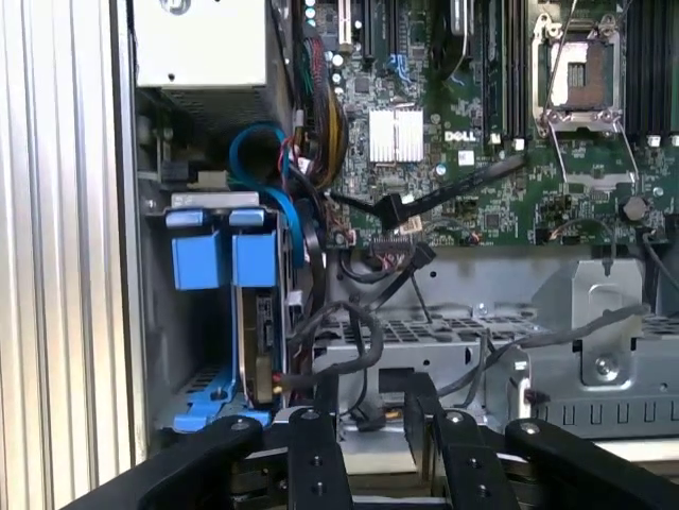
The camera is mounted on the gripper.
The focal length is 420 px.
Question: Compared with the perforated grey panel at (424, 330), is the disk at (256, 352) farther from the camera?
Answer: No.

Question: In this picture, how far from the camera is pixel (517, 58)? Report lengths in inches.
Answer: Approximately 13.3 in.

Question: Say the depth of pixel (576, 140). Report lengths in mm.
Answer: Approximately 350 mm.

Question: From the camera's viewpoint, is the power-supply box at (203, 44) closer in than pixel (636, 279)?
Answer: Yes.

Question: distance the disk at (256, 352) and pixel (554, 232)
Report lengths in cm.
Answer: Approximately 26.9 cm.

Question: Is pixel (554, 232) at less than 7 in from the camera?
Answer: No.

